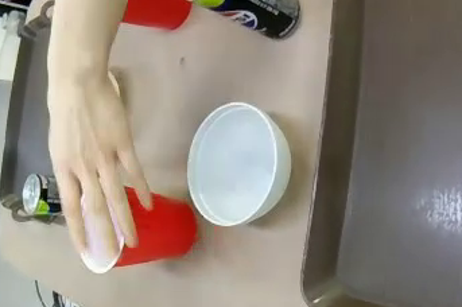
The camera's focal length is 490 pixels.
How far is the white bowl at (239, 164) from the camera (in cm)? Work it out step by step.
Physical size ≈ 11.4 cm
Opposite edges: (239, 103), (239, 224)
Size in pixels = 224 − 103 = 121 px
Depth = focal length × physical size ÷ size in pixels = 490 × 11.4 ÷ 121 = 46.2 cm
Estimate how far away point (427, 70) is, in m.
0.341
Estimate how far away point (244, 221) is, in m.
0.424
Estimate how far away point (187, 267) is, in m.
0.550
